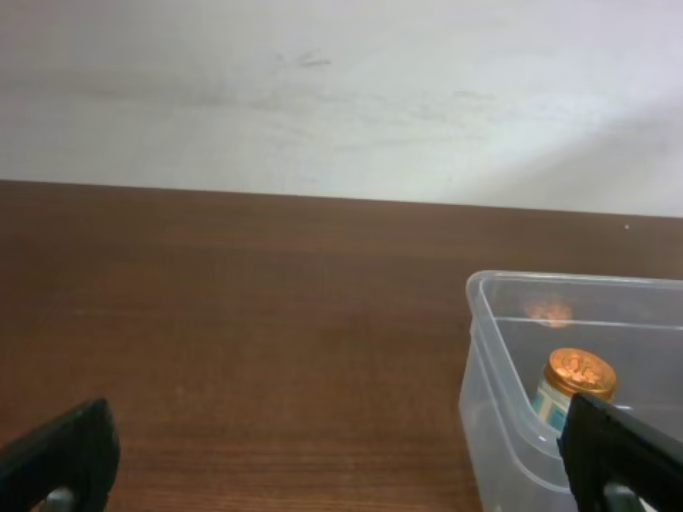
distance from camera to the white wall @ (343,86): 0.577 meters
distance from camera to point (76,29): 0.551 meters
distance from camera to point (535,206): 0.649 meters
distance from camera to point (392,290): 0.448 meters
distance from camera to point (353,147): 0.614 meters
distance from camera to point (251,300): 0.421 meters
